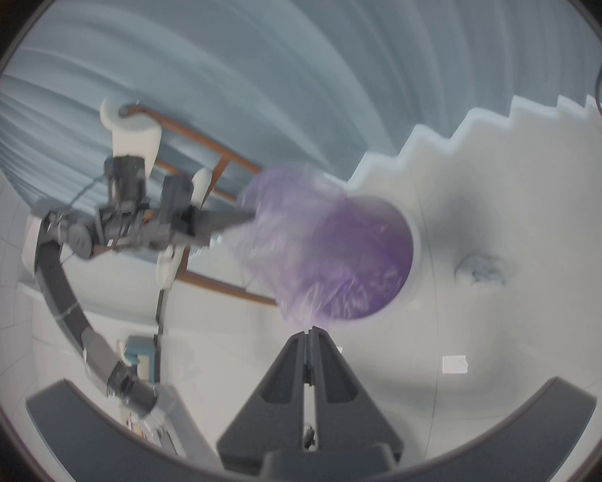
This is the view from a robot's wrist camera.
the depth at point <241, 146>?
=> Its depth is about 503 millimetres.
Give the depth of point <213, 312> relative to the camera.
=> 997 millimetres, roughly.
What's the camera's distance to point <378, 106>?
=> The camera is 360 millimetres from point <378, 106>.
